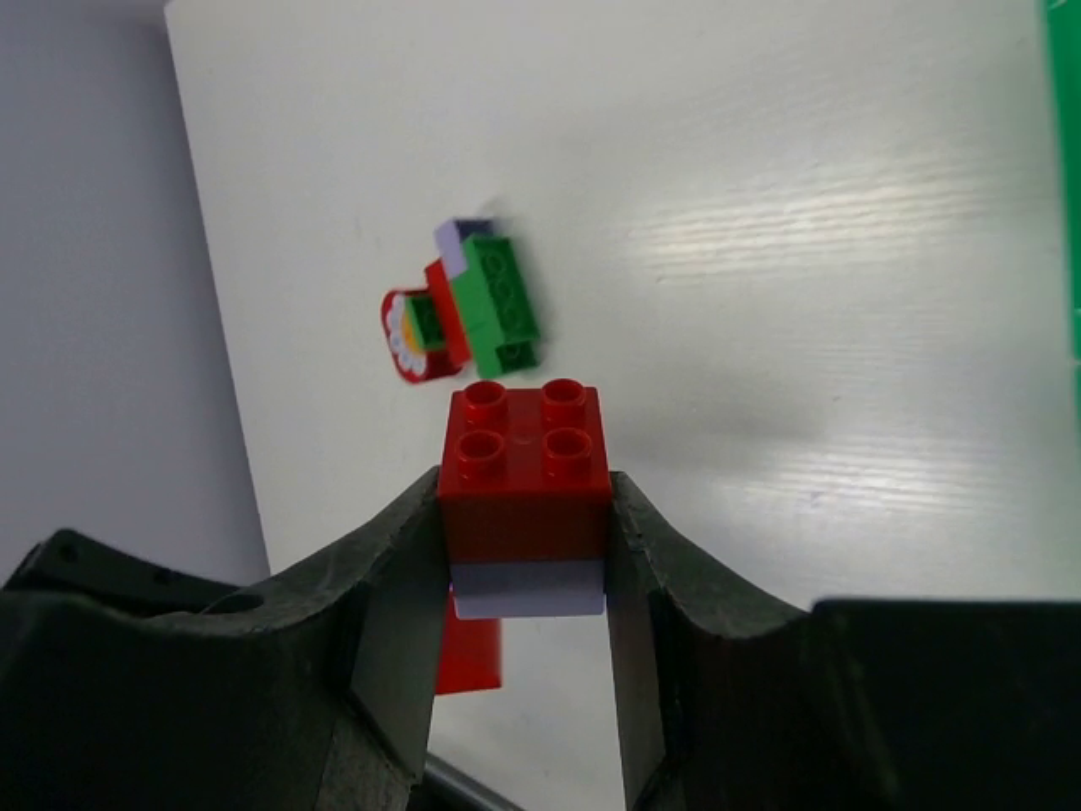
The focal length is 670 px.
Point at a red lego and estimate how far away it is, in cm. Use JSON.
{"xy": [524, 477], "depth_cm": 12.7}
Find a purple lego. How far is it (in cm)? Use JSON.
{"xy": [537, 587], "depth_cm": 13.7}
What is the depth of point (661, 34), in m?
0.299
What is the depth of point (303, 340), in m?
0.572
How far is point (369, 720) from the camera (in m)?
0.078
